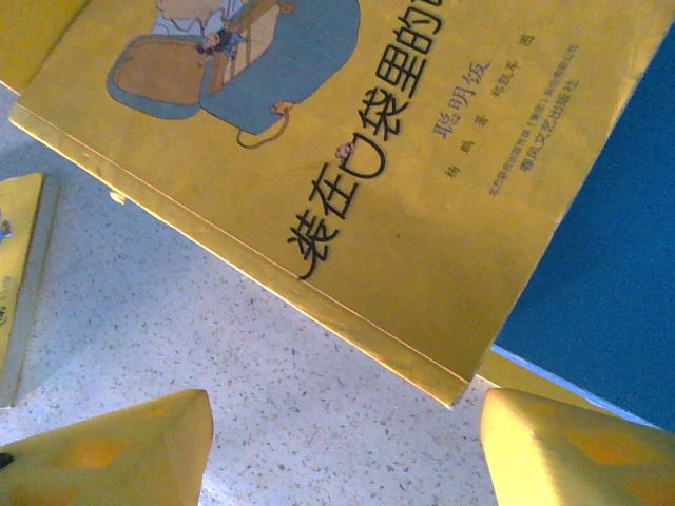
Query: The yellow cover at x=383, y=158: nearer than 4 cm to the end effector's fingertips?
(A) Yes (B) No
Result: B
